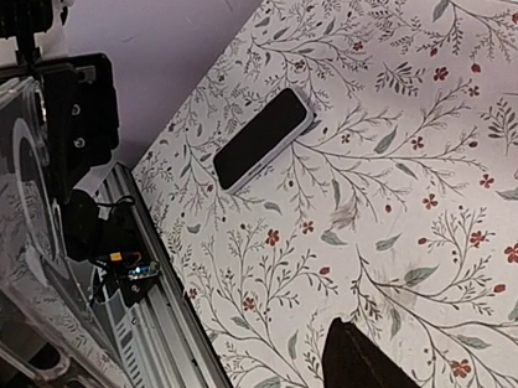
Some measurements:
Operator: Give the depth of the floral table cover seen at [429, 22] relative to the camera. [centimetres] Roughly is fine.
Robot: 41 centimetres.
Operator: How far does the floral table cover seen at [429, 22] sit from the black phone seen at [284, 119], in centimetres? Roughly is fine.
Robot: 21 centimetres.
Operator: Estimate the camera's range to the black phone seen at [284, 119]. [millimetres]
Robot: 505 millimetres.
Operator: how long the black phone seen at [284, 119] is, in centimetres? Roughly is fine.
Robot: 15 centimetres.
